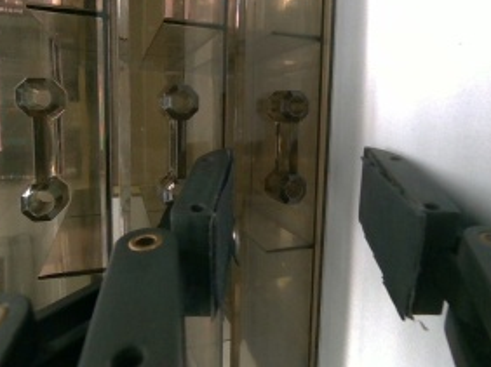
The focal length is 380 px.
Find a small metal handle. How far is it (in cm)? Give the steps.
Position in the image: (40, 93)
Endpoints: (40, 78), (45, 219)
Size in pixels = √((45 - 40)² + (219 - 78)²) = 141 px
Physical size ≈ 3.5 cm
Distance = focal length × physical size / size in pixels = 380 × 3.5 / 141 = 9.4 cm
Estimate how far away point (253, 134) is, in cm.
12.0
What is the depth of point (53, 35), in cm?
9.6
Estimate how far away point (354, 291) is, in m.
0.122
